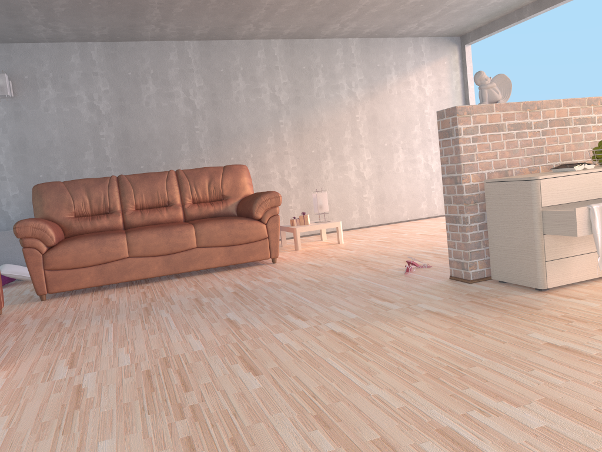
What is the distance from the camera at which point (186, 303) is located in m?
3.45

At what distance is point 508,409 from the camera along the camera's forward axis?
1.52 m

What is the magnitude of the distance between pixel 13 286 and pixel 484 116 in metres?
4.51

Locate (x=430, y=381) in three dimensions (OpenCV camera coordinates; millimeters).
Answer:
(442, 530, 1776)

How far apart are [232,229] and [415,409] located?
316 cm

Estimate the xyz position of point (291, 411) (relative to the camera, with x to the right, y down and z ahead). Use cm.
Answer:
(-3, 59, 166)

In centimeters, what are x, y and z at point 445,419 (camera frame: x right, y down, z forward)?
(42, 56, 150)

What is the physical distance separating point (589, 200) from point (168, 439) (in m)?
2.64

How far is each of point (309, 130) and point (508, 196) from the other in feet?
13.2

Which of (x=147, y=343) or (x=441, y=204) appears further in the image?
(x=441, y=204)

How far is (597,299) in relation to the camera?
2528 mm

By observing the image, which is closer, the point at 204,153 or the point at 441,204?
the point at 204,153

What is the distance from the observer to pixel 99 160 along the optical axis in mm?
5804

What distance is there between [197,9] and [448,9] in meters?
2.85

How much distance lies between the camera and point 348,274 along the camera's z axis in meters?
3.84

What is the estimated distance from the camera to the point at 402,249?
4726mm

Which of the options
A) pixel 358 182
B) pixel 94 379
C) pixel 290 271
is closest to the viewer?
pixel 94 379

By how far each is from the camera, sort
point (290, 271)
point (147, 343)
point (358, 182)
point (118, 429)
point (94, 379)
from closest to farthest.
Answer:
point (118, 429) < point (94, 379) < point (147, 343) < point (290, 271) < point (358, 182)

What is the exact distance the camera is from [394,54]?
697cm

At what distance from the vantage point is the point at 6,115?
5.48 m

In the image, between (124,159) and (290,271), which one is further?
(124,159)

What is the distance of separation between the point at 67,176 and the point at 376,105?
12.8 ft

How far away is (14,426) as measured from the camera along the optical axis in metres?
1.78
